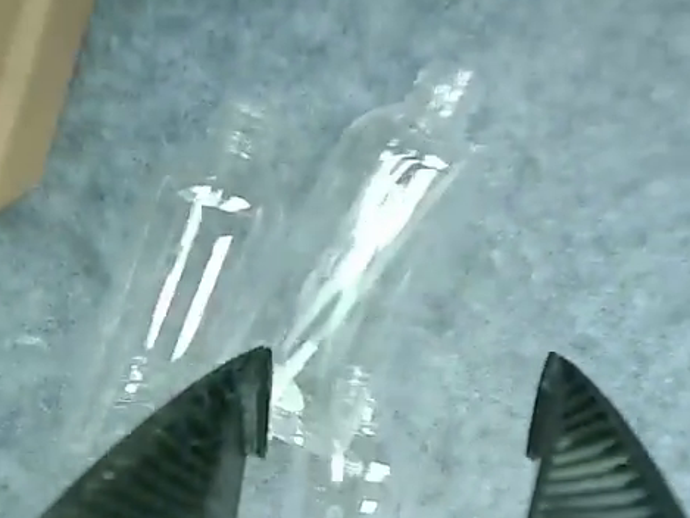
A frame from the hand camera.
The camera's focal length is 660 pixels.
Let me know the depth of the paired bottles seen at (365,247). (in cm) Number only.
Answer:
21.3
Let me know the depth of the spot at pixel (2,80). (in cm) Number only.
Answer:
15.9
Let me know the depth of the spot at pixel (399,493). (in cm) Number only.
Answer:
23.5
Let me know the depth of the spot at pixel (524,38). (in cm) Number only.
Answer:
20.2
Let me know the depth of the spot at pixel (387,202). (in cm) Number only.
Answer:
21.0
Let me know the depth of the spot at pixel (337,49). (in cm) Number only.
Answer:
19.9
I'd like the distance from the camera to the spot at pixel (640,246). (in cm) Number only.
Answer:
21.9
